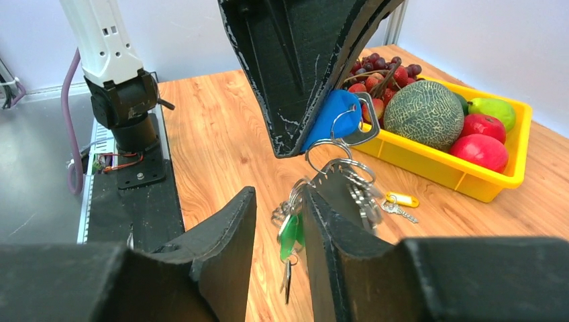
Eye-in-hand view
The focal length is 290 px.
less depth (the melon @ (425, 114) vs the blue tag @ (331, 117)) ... the blue tag
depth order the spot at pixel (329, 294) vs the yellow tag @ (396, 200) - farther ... the yellow tag @ (396, 200)
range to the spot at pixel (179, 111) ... 60.6 centimetres
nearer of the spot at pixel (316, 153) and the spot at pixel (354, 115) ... the spot at pixel (354, 115)
